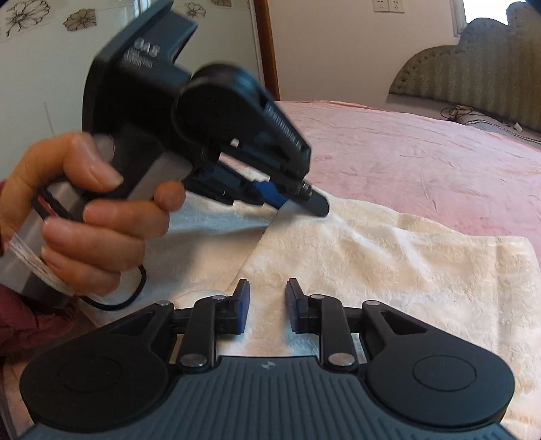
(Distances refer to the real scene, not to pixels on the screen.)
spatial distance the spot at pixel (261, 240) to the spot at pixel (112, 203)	103 millimetres.
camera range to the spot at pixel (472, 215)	217 millimetres.
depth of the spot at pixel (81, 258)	95 millimetres.
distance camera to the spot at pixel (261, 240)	178 millimetres.
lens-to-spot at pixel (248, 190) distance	205 millimetres.
